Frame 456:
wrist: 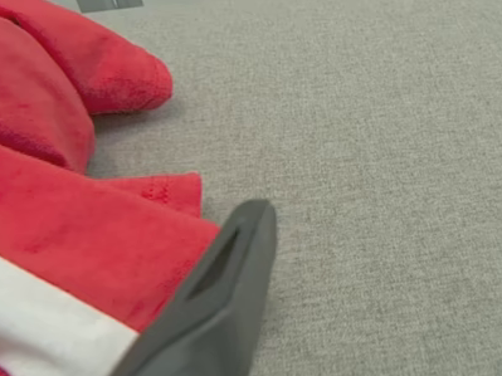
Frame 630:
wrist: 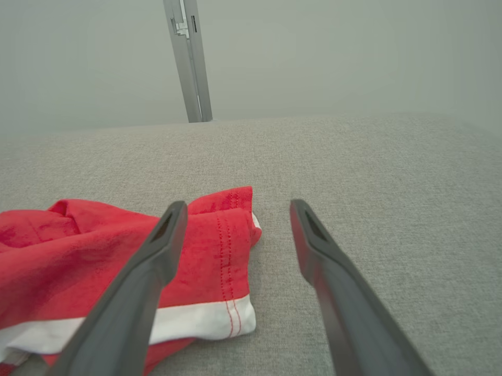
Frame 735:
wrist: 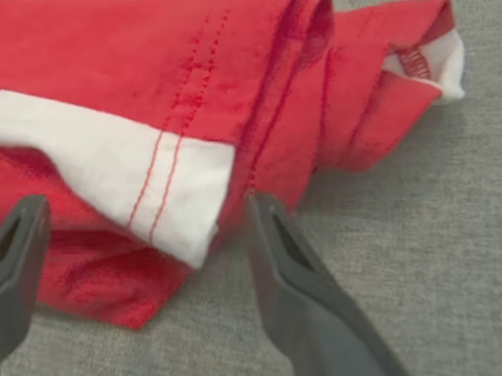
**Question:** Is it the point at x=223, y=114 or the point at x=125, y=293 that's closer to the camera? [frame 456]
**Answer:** The point at x=125, y=293

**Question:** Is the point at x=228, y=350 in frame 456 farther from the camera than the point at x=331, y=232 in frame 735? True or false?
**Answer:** False

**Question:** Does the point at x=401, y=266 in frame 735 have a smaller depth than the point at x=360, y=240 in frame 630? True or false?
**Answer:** True

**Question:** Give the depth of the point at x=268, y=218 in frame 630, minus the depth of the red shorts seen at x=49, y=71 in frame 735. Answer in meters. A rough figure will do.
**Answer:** 0.10 m

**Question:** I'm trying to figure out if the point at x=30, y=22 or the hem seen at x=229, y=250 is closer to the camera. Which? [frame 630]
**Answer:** The hem seen at x=229, y=250

